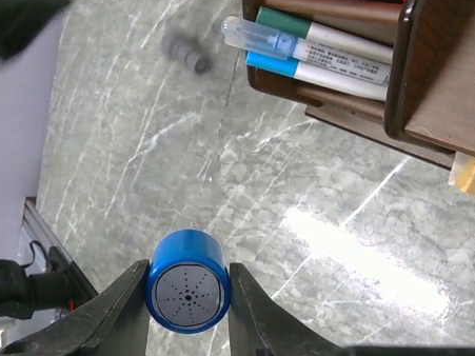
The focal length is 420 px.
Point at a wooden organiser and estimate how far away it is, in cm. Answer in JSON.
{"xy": [452, 101], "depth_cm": 17.9}
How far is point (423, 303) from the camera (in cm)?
27.1
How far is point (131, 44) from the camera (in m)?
0.563
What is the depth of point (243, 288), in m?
0.114
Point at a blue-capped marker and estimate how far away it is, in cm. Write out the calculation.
Position in the image: (182, 275)
Edge pixels: (147, 281), (230, 281)
Size in pixels = 230 - 147 = 83 px
Actual size ~ 2.5 cm
Depth = focal length * actual size / size in pixels = 420 * 2.5 / 83 = 12.7 cm
